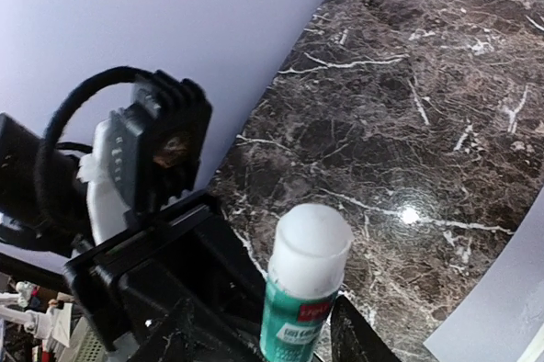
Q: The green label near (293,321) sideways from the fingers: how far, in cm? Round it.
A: right: 1 cm
